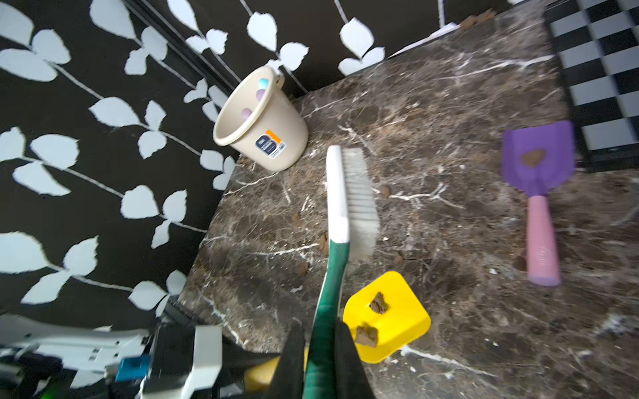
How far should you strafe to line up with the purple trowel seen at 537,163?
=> right by 28.9 centimeters
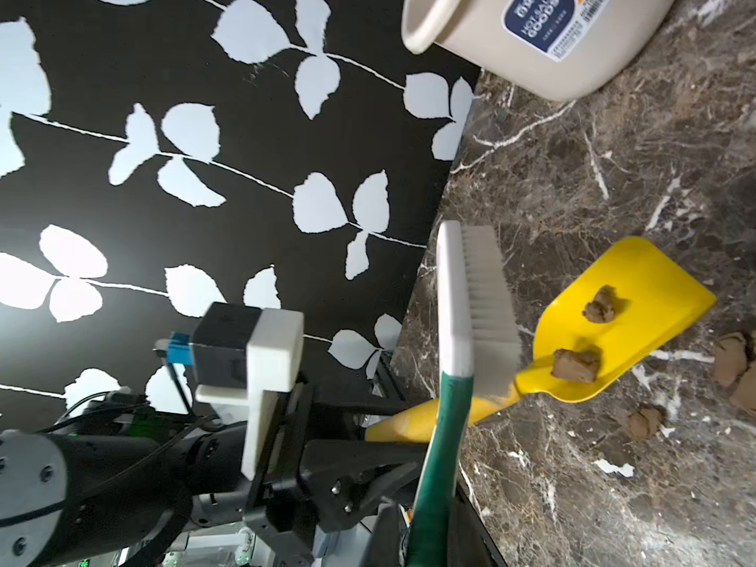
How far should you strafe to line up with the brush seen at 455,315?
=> right by 1.1 centimeters
